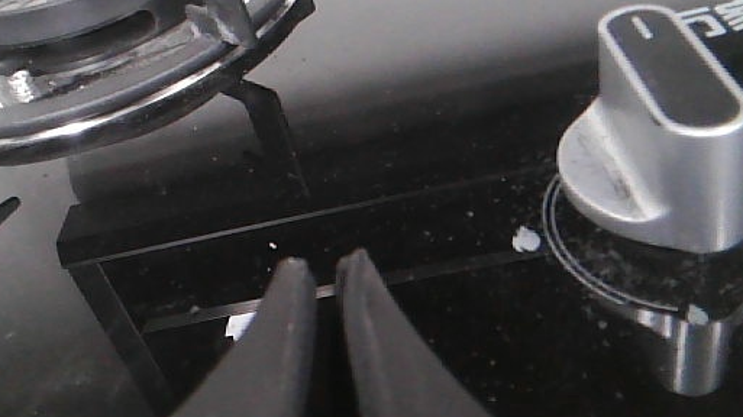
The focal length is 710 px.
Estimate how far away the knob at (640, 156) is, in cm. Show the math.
True size ≈ 3.7 cm
Opposite edges: (579, 209), (732, 80)
Size in pixels = √((732 - 579)² + (209 - 80)²) = 200 px
Distance from the camera = focal length × true size / size in pixels = 710 × 3.7 / 200 = 13.1 cm
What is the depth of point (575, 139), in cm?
15.7
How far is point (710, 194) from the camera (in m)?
0.132
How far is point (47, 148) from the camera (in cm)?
26.4
